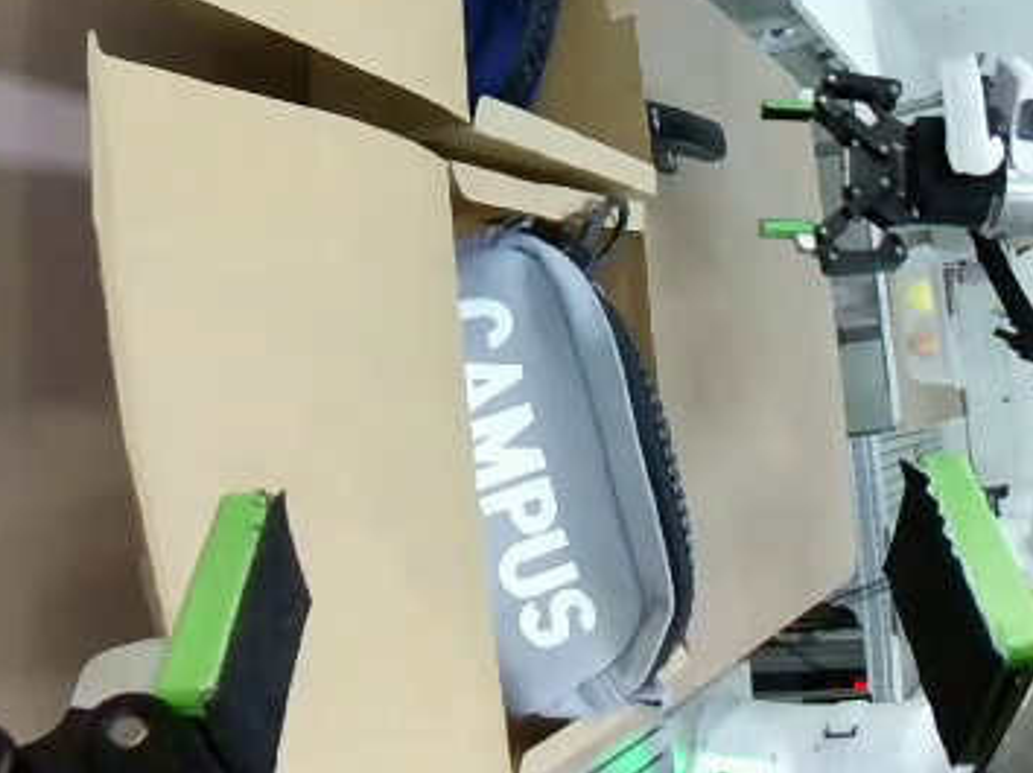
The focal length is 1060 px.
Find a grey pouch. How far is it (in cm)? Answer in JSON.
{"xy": [550, 465], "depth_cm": 40.6}
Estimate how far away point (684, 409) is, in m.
0.778
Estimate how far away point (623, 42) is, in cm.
57.6
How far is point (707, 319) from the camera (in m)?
0.848
